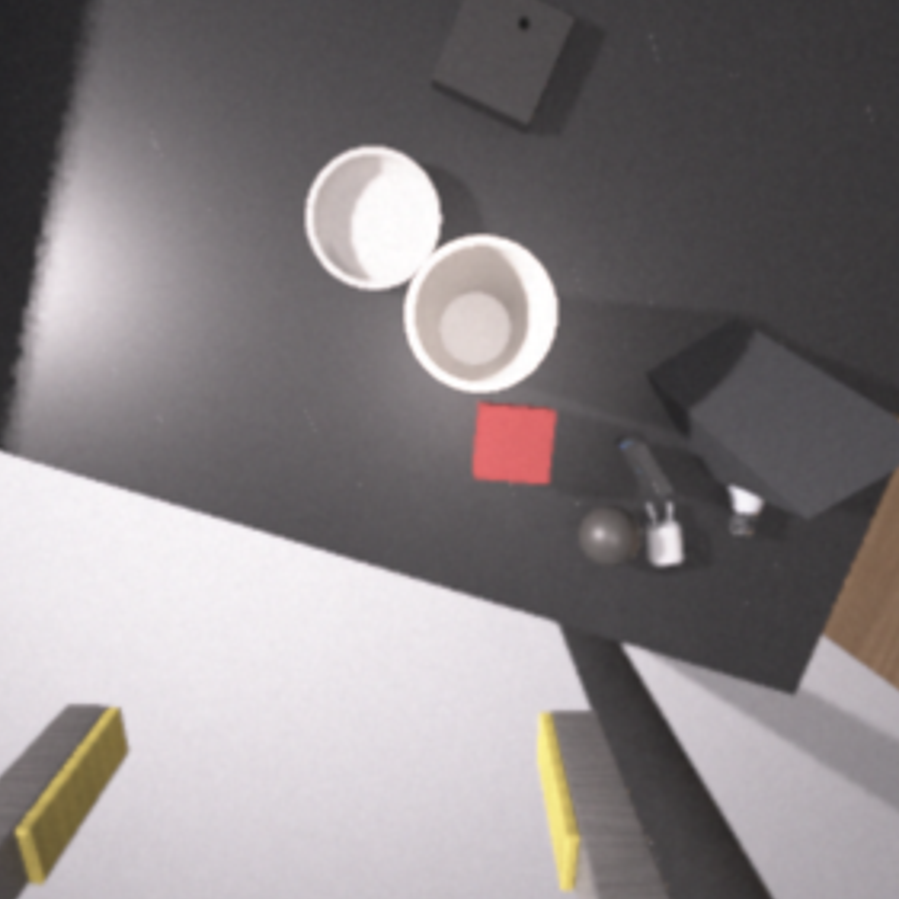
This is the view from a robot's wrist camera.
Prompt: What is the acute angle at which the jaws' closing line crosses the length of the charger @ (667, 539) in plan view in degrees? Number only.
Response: 81

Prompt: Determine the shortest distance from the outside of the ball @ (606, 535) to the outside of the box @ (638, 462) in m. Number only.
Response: 0.021

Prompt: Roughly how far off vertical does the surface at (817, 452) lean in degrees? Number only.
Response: 32

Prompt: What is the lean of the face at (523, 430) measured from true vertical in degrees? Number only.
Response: 90

